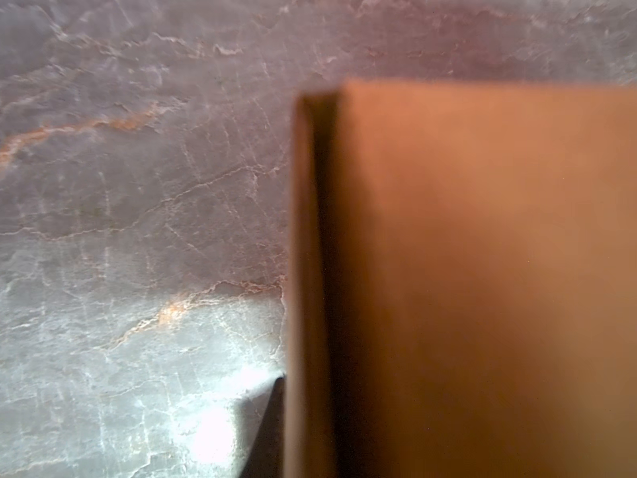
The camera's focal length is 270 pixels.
1. Depth estimate for point x=19, y=361, please. Give it in centimeters.
Approximately 12.5 cm
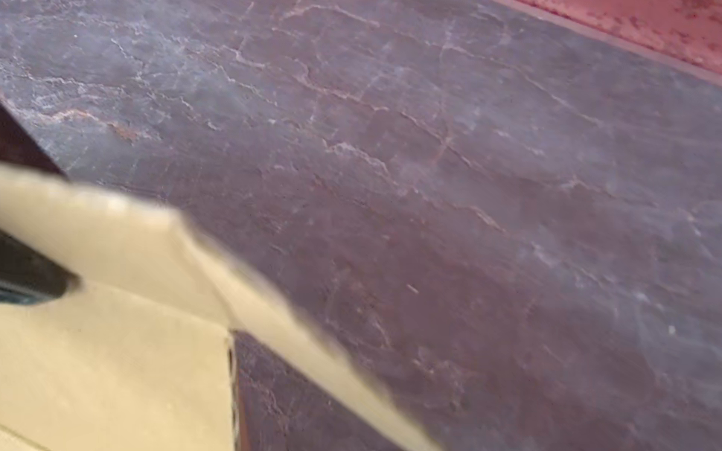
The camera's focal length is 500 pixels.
2. Depth estimate for point x=685, y=223, please. Give it in centimeters.
Approximately 30.7 cm
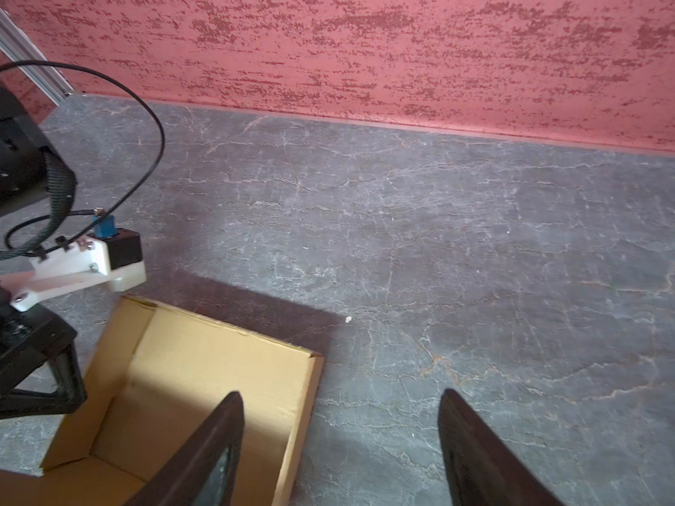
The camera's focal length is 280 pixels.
3. Depth estimate for point x=66, y=309, please. Give it in centimeters.
Approximately 34.7 cm
